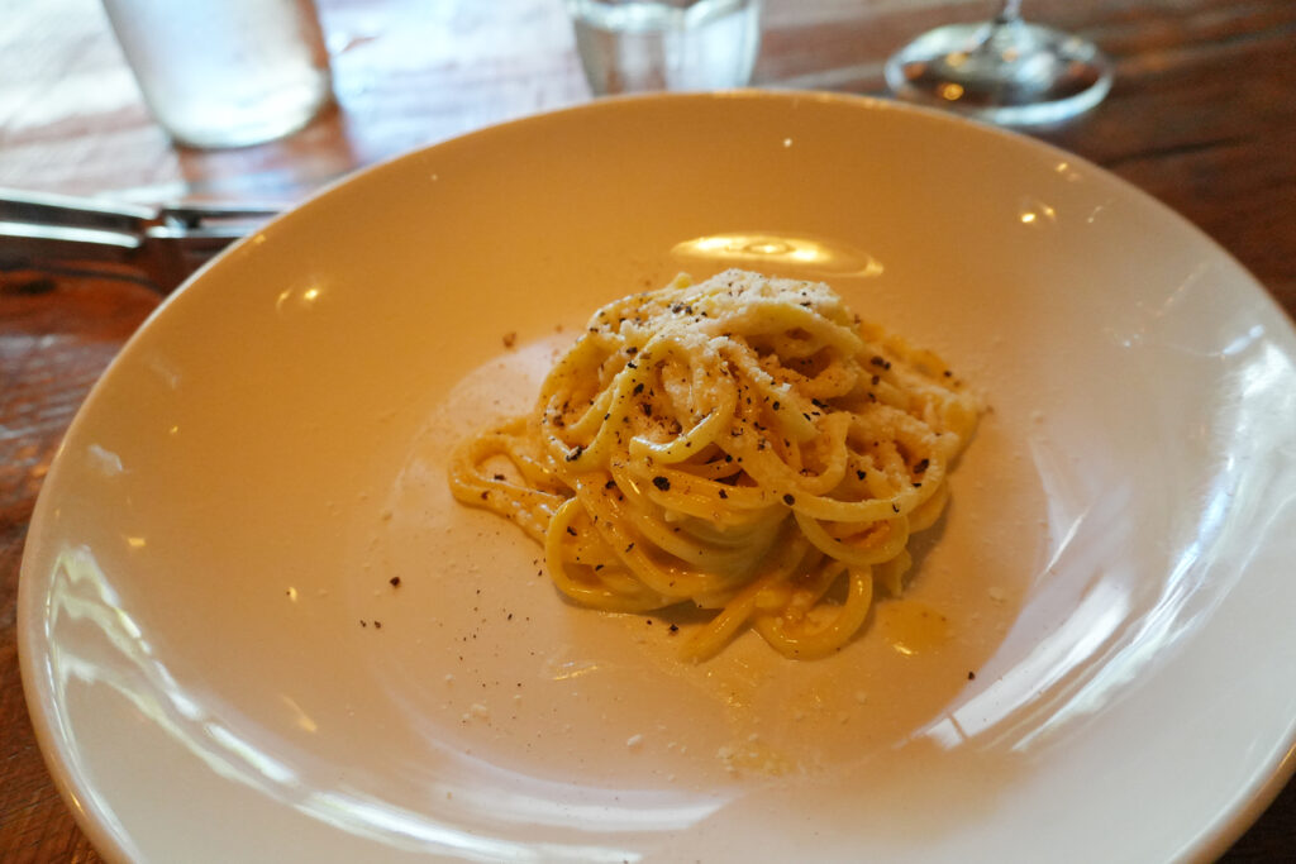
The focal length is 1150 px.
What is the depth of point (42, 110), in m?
0.425
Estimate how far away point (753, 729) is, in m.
0.221
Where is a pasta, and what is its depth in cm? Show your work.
Pixel: (730, 461)
Edge pixels: (449, 472), (967, 440)
Size in pixels = sqrt((967 - 449)^2 + (472 - 440)^2) = 519 px
Actual size ≈ 11.4 cm
Distance from the camera = focal length * actual size / size in pixels = 1150 * 11.4 / 519 = 25.3 cm
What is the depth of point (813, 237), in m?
0.299
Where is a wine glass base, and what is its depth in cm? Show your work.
Pixel: (1003, 71)
Edge pixels: (887, 66), (1111, 79)
Size in pixels = sqrt((1111 - 887)^2 + (79 - 66)^2) = 224 px
Actual size ≈ 7.4 cm
Distance from the camera = focal length * actual size / size in pixels = 1150 * 7.4 / 224 = 38.0 cm
